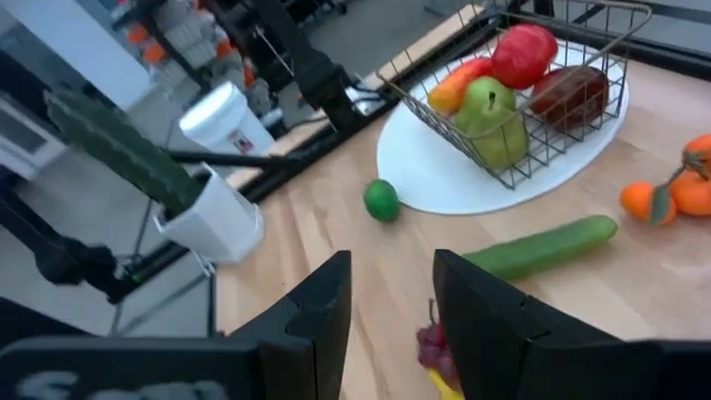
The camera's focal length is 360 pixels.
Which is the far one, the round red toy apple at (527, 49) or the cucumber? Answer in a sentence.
Of the round red toy apple at (527, 49) and the cucumber, the one with the larger depth is the round red toy apple.

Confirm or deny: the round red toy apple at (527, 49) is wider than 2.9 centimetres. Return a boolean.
true

